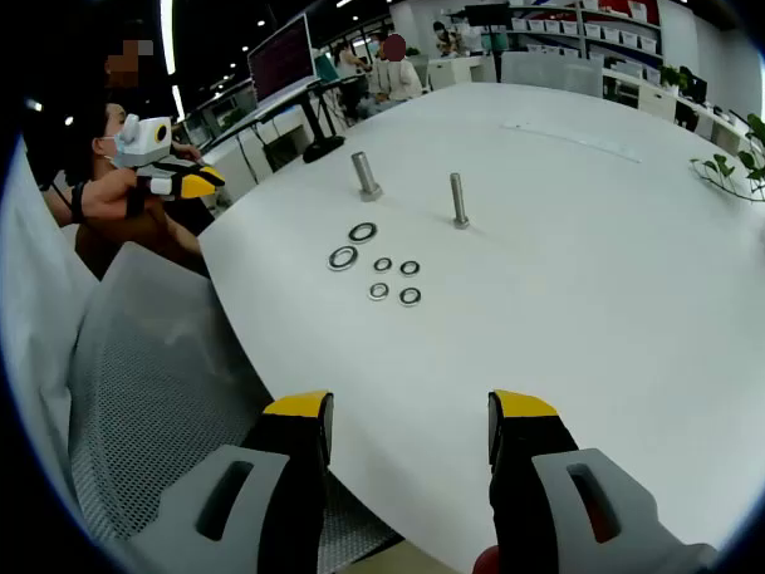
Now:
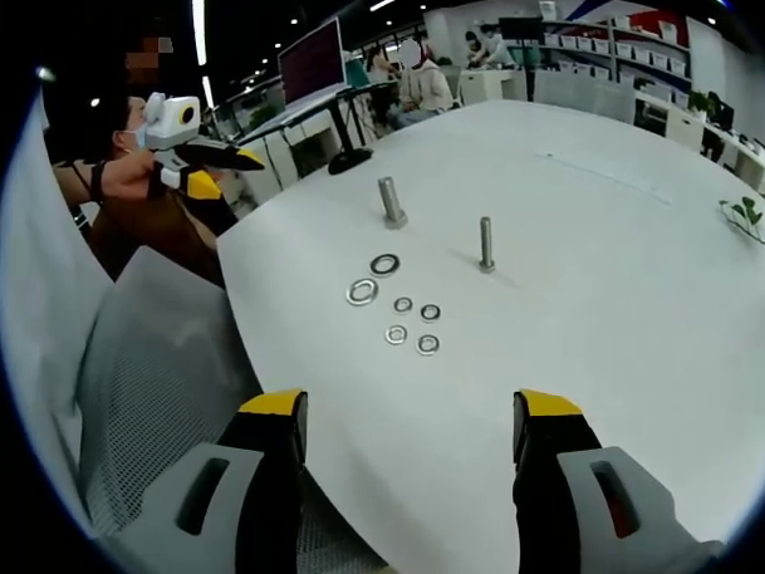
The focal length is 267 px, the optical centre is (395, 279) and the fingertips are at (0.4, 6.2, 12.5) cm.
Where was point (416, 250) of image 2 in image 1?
[393, 217]
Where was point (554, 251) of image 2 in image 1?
[527, 208]
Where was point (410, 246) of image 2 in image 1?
[386, 214]
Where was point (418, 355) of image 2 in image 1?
[400, 307]
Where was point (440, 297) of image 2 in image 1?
[418, 253]
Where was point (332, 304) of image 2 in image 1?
[314, 274]
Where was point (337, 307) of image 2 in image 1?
[319, 275]
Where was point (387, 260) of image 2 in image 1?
[365, 228]
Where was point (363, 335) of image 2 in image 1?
[346, 297]
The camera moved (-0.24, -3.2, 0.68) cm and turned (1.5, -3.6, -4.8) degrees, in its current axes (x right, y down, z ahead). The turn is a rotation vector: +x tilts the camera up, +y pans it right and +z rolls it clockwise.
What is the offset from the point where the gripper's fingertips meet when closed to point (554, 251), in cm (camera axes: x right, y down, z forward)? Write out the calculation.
In image 1: (527, 208)
Lens distortion: too large to triangulate
Depth by eye ≈ 25.5 cm
Right of the camera ≈ 17.4 cm
Down from the camera ≈ -3.0 cm
From the fingertips = (right, down, depth) - fingertips = (17.4, -3.0, 25.5) - (0.4, 6.2, 12.5) = (17.0, -9.2, 13.0) cm
Between the fingers? no
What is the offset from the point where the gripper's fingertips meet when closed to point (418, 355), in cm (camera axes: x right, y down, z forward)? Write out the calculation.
In image 1: (400, 307)
Lens distortion: small
With the camera's turn undone = (400, 307) rotated by (-1.5, 3.6, 4.8) degrees = (414, 315)
Shift in y = 315 - 355 = -40 px
Pixels from centre = 315 - 279 = 36 px
Depth = (focal length × move down - pixels from centre × move ahead) / shift = (267 × (-3.2) - 36 × 0.68) / (-40) = (-854.4 - 24.48) / (-40) = -878.88 / (-40) = 22.0 cm
Right of the camera ≈ 1.9 cm
Down from the camera ≈ 6.4 cm
From the fingertips = (right, down, depth) - fingertips = (1.9, 6.4, 22.0) - (0.4, 6.2, 12.5) = (1.5, 0.2, 9.5) cm
Between the fingers? no
